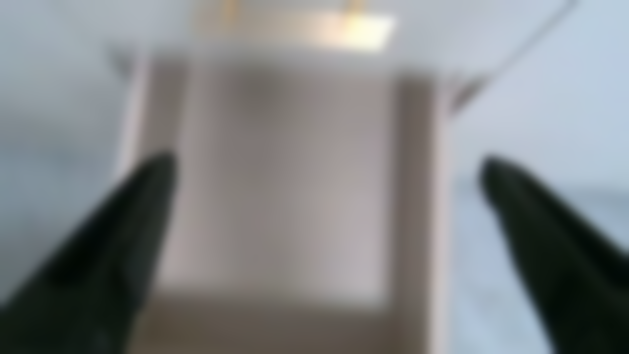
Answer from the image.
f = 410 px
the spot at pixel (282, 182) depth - 563 mm
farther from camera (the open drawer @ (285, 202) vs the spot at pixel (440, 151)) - the open drawer @ (285, 202)
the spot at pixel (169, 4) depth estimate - 315 mm
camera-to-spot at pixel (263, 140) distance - 571 mm
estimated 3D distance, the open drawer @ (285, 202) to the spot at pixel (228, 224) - 83 mm
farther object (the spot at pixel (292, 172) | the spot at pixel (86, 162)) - the spot at pixel (86, 162)
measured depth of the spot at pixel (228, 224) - 547 mm
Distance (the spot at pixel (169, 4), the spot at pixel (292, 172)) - 295 mm
